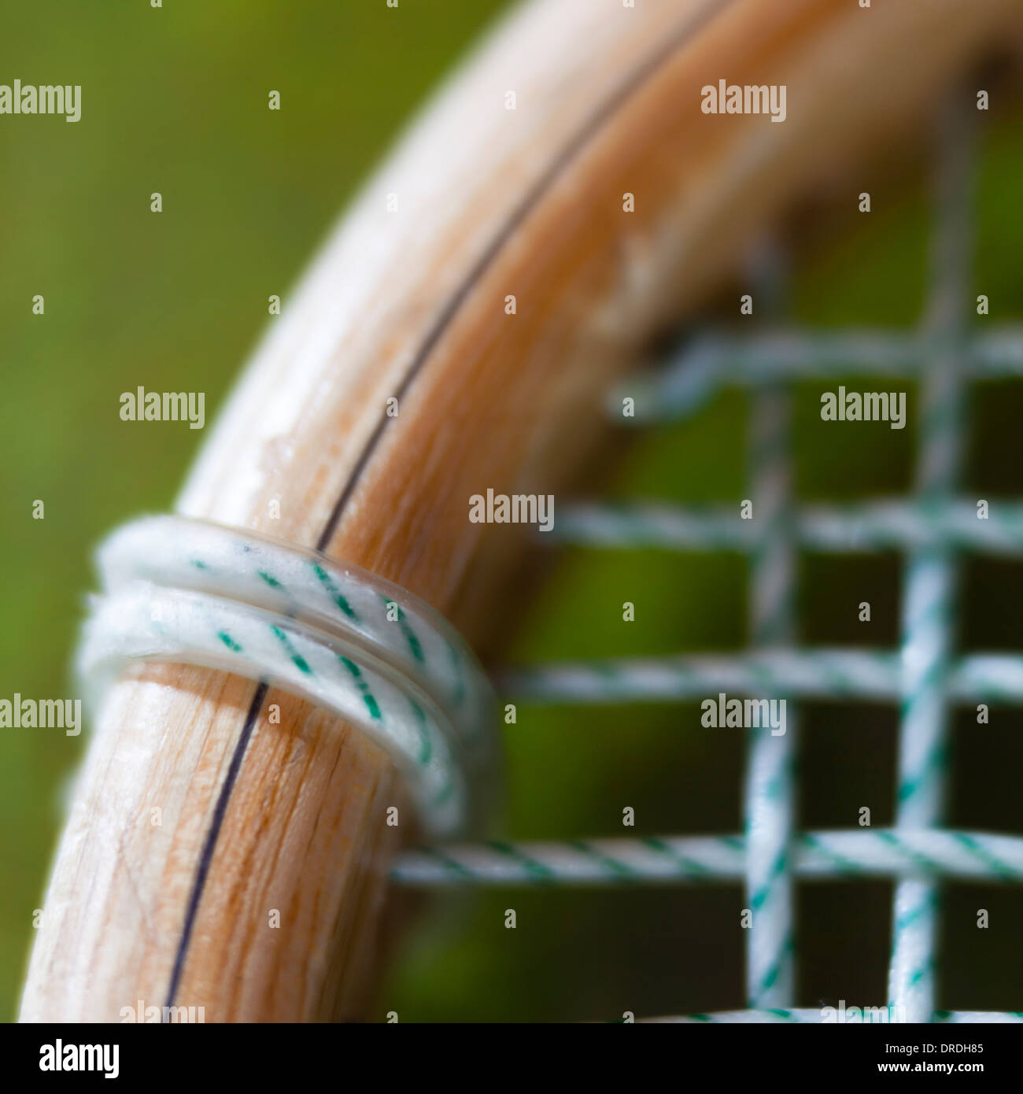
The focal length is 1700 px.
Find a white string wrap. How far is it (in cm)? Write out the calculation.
Location: (300, 648)
Edge pixels: (100, 549), (493, 740)
Size in pixels = √((493 − 100)² + (740 − 549)²) = 437 px
Actual size ≈ 1.8 cm
Depth = focal length × actual size ÷ size in pixels = 1700 × 1.8 ÷ 437 = 7.0 cm
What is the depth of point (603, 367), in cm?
8.4
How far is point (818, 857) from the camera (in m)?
0.075
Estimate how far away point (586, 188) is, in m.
0.080
